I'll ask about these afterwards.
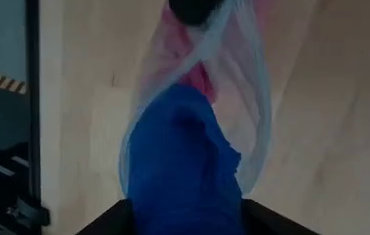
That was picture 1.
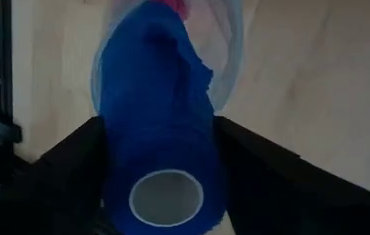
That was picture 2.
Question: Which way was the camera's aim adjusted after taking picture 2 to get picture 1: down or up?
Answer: Up

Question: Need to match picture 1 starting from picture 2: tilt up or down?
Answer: Up

